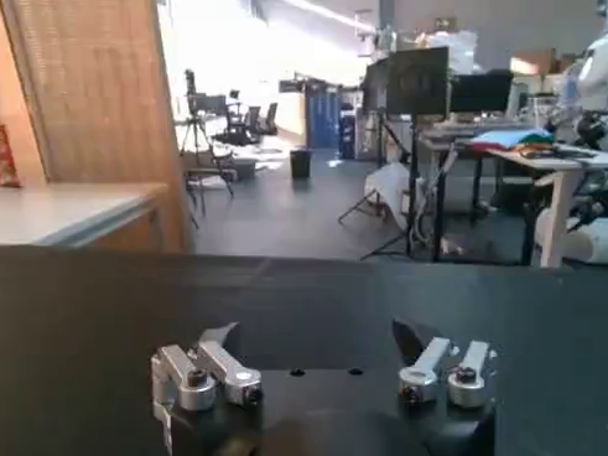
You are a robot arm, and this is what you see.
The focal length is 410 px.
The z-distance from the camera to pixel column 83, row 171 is 1.54 metres.
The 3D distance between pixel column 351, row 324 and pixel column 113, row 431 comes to 0.26 metres.
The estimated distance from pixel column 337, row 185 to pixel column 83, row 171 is 3.77 metres.
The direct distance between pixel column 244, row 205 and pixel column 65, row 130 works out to 2.83 metres.
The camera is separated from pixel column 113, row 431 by 0.32 metres.
